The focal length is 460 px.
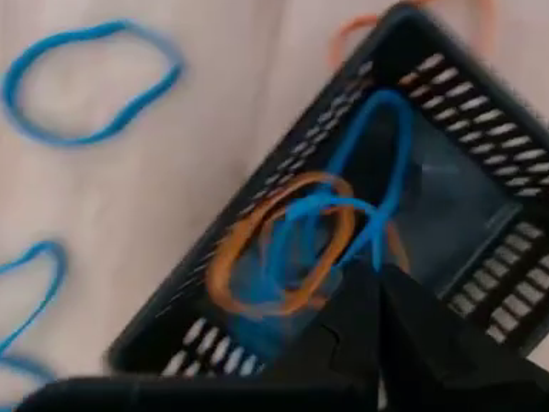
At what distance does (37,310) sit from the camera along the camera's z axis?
0.696 feet

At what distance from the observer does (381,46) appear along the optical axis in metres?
0.143

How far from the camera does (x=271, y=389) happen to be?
0.117 ft

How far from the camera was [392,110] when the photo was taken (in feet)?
0.613

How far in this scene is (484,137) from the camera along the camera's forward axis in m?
0.164

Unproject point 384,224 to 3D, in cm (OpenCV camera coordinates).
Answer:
(4.7, 0.8, 19.4)

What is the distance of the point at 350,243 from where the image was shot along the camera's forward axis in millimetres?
196

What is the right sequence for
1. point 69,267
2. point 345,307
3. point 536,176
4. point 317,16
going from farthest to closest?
point 69,267 → point 317,16 → point 536,176 → point 345,307

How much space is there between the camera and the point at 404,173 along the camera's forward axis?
0.626ft

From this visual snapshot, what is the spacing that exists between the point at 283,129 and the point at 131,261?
0.086 metres

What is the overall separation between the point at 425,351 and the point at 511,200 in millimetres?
151

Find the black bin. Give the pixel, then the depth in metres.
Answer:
[447, 218], 0.193 metres

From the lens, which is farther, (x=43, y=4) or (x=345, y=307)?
(x=43, y=4)

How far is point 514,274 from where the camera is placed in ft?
0.556

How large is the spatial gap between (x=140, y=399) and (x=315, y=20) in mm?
175

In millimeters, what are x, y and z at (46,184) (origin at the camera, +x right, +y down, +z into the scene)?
(-93, -9, 203)

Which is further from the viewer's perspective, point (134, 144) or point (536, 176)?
point (134, 144)

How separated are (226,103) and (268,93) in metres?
0.018
